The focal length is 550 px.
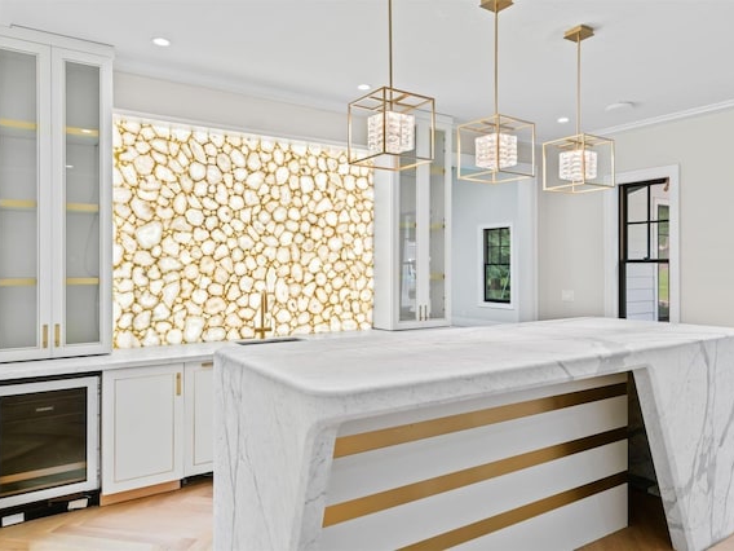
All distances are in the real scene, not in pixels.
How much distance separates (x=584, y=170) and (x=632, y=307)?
10.3 ft

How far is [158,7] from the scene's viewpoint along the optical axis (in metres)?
2.90

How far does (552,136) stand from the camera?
5.71 metres

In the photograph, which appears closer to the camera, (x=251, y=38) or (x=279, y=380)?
(x=279, y=380)

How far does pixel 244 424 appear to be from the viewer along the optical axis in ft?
6.00

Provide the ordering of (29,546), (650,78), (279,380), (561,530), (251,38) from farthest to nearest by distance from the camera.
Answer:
1. (650,78)
2. (251,38)
3. (29,546)
4. (561,530)
5. (279,380)

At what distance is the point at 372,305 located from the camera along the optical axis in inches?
194

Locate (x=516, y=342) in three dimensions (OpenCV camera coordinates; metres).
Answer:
(0.64, 0.28, 2.31)

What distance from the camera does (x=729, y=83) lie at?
4019 mm

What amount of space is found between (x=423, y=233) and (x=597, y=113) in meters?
1.90

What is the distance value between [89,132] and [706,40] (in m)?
3.80

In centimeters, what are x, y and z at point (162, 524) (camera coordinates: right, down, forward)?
(-112, 136, 301)

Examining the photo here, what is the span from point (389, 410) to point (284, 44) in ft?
8.60

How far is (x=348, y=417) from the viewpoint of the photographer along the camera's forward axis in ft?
4.74

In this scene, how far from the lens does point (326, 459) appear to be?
1.49 meters

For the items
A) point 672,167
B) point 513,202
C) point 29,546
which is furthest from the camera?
point 513,202

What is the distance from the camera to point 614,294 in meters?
5.46

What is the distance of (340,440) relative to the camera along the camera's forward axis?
1.73 meters

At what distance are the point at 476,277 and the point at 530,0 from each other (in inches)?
212

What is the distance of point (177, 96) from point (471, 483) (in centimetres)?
321

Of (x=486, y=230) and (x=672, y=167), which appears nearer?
(x=672, y=167)

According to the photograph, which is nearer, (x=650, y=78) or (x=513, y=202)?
(x=650, y=78)

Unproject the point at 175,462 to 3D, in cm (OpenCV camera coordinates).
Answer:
(-118, 115, 339)
